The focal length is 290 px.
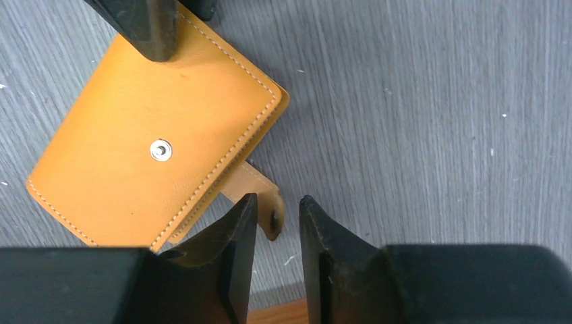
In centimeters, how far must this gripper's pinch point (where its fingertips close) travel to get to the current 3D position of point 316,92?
5.9

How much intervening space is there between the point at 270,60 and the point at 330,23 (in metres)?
0.034

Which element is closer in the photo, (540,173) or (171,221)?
(171,221)

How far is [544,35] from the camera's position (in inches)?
6.03

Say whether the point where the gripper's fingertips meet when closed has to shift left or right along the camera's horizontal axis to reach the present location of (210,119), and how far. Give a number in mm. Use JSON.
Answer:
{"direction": "left", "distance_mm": 27}

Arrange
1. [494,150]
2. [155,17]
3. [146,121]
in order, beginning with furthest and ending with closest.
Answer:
[494,150], [146,121], [155,17]

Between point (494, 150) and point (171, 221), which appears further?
point (494, 150)

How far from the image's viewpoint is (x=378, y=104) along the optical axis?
6.12 inches

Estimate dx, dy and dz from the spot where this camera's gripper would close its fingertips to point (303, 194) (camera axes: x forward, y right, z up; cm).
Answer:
(1.7, 1.5, 0.2)

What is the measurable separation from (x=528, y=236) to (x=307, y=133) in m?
0.166

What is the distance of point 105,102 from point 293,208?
0.106 metres

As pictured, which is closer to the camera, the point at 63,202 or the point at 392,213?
the point at 63,202

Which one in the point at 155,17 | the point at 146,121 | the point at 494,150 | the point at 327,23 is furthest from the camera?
the point at 494,150

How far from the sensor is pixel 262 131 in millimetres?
145

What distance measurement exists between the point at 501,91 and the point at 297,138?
117 mm

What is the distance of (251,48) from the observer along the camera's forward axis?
141mm

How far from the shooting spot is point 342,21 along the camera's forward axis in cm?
14.2

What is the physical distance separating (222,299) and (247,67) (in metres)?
0.088

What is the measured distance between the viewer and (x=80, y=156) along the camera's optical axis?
121 mm

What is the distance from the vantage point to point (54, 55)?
0.440 feet

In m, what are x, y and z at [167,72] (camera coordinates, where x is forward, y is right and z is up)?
(0.116, -0.046, 0.037)

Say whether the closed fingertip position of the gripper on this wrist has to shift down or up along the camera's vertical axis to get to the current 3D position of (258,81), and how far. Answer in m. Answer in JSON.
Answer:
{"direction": "up", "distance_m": 0.052}

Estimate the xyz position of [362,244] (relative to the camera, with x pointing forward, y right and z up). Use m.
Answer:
(0.083, 0.023, -0.023)

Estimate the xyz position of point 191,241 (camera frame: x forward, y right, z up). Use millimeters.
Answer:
(87, -27, -22)

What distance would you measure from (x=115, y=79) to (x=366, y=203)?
142 millimetres

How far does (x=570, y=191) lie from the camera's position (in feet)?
0.600

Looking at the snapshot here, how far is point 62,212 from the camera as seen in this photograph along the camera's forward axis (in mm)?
125
